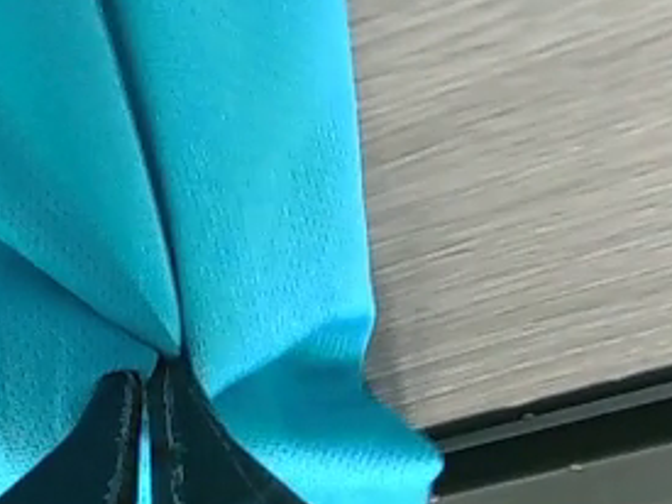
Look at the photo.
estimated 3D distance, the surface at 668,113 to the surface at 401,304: 2.4in
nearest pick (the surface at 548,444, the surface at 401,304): the surface at 401,304
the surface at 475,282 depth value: 7.6in
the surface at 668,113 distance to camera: 6.5in
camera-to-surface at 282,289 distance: 6.1in
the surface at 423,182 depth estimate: 6.6in
